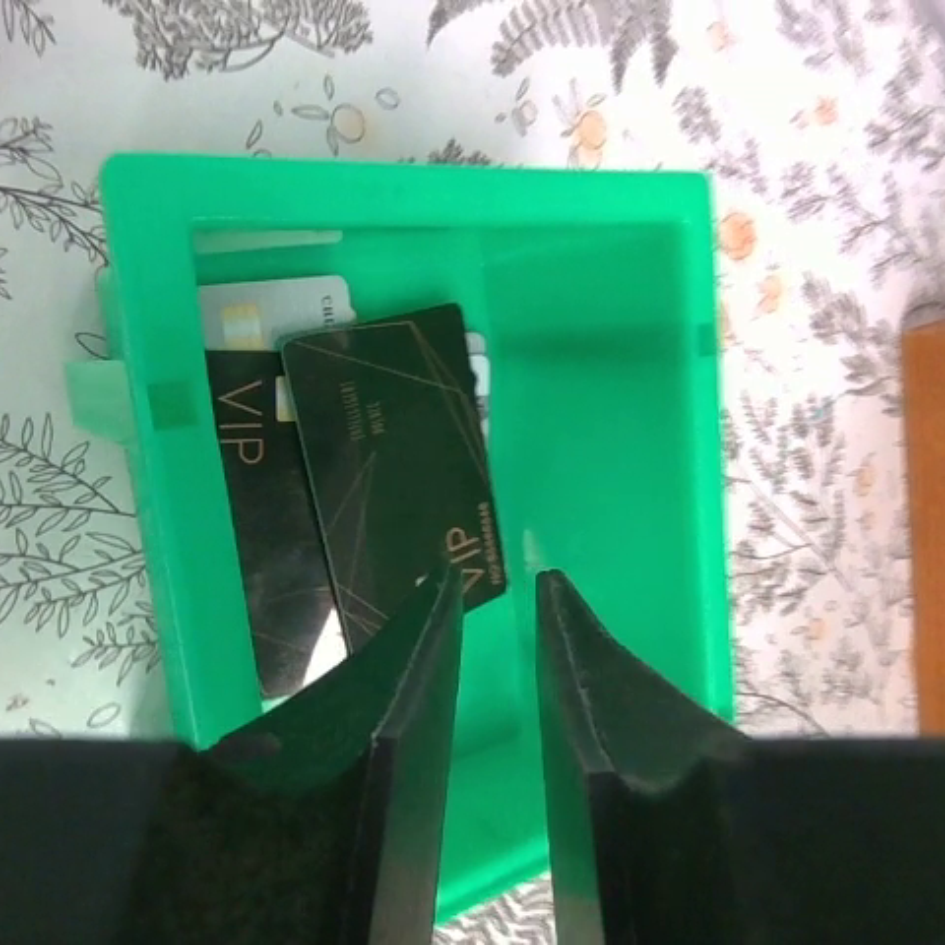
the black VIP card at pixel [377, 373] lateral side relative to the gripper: left
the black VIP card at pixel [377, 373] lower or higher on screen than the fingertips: higher
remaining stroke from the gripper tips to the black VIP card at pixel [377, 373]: 8 cm
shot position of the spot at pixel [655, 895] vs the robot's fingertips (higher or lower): lower
